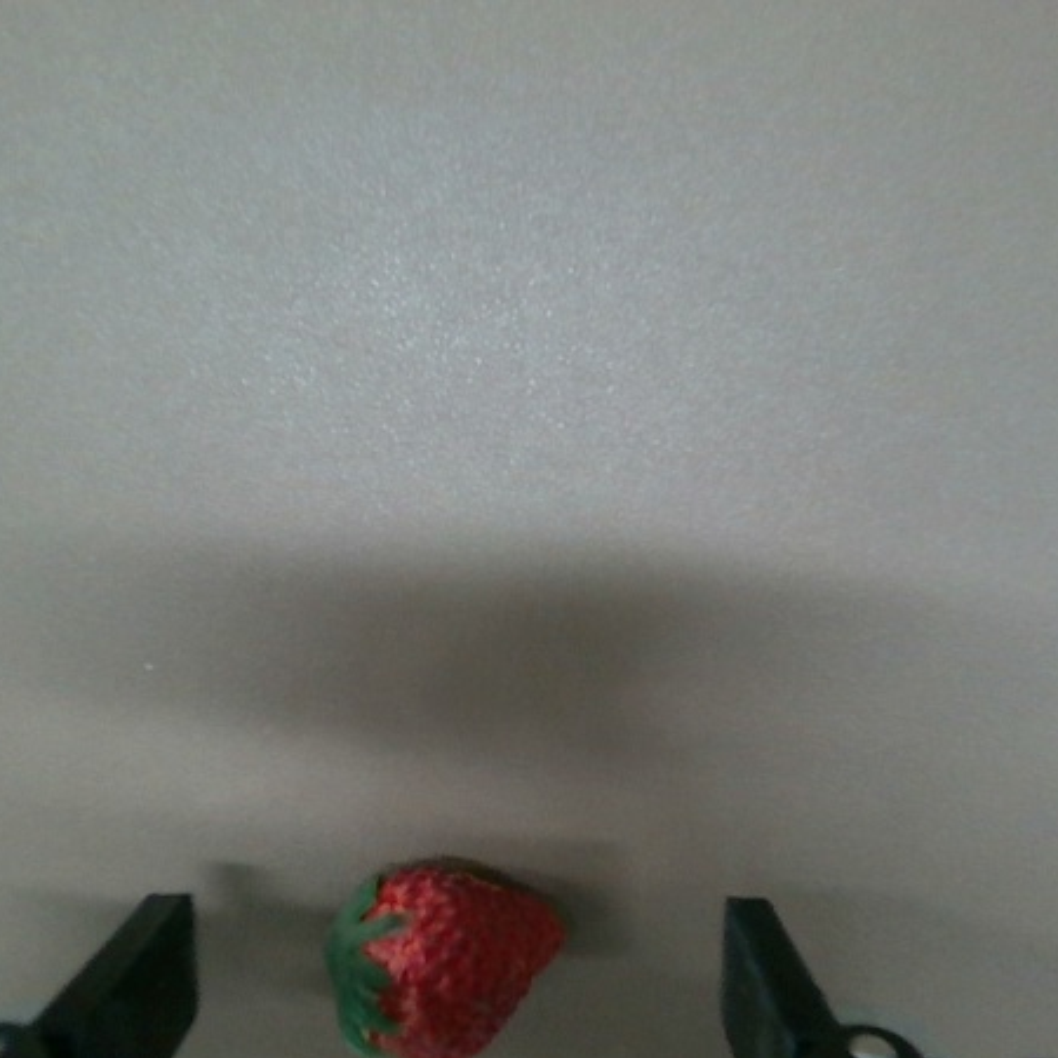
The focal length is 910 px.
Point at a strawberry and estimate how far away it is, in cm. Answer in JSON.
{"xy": [440, 946], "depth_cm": 14.2}
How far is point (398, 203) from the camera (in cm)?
14.9
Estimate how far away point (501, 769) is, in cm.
15.9
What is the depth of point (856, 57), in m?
0.15
